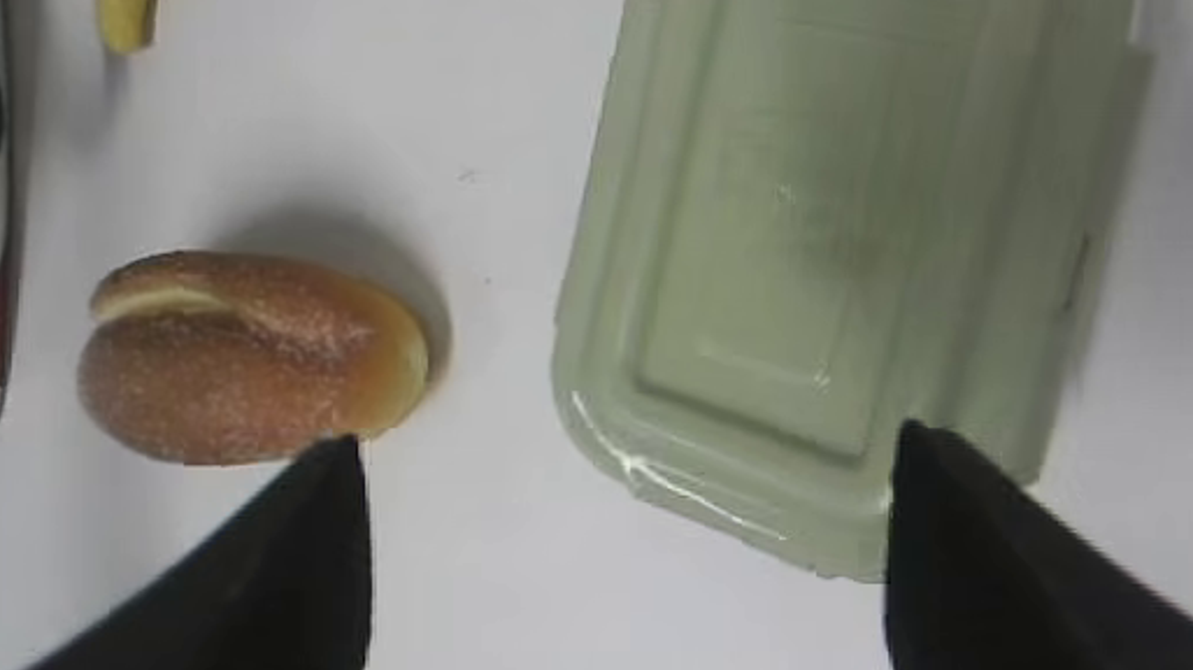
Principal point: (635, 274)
Please provide the camera-relative position of the bread as an (x, y, z) triple in millimetres, using the convention x right, y down, z forward. (-112, 23, 309)
With axes x right, y down, z forward, give the vector in millimetres that goes from the camera to the sage-green lid. (46, -38, 219)
